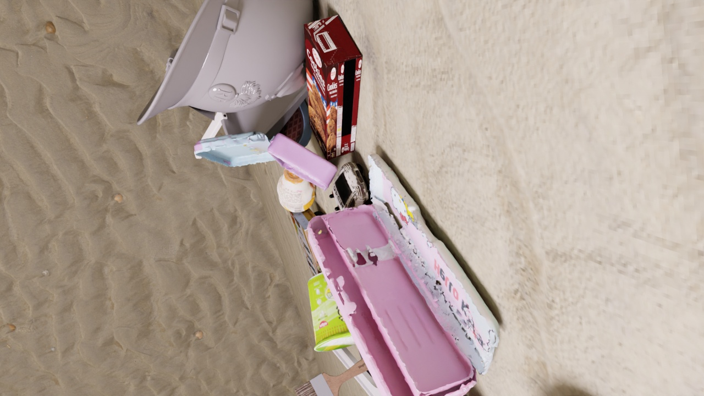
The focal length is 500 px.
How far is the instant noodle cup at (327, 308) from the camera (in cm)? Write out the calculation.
Opposite edges: (310, 278), (343, 348)
Real size ≈ 12.2 cm
Size in the image = √((343 - 310)² + (348 - 278)²) = 77 px
Depth = focal length × real size / size in the image = 500 × 12.2 / 77 = 79.2 cm
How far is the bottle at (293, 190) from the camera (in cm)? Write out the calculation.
Opposite edges: (277, 183), (313, 203)
Real size ≈ 6.8 cm
Size in the image = √((313 - 277)² + (203 - 183)²) = 41 px
Depth = focal length × real size / size in the image = 500 × 6.8 / 41 = 82.9 cm
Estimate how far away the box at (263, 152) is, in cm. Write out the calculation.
Opposite edges: (199, 140), (336, 173)
Real size ≈ 16.5 cm
Size in the image = √((336 - 199)² + (173 - 140)²) = 141 px
Depth = focal length × real size / size in the image = 500 × 16.5 / 141 = 58.5 cm
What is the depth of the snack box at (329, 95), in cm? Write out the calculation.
Opposite edges: (332, 16), (337, 156)
Real size ≈ 13.3 cm
Size in the image = √((337 - 332)² + (156 - 16)²) = 140 px
Depth = focal length × real size / size in the image = 500 × 13.3 / 140 = 47.5 cm
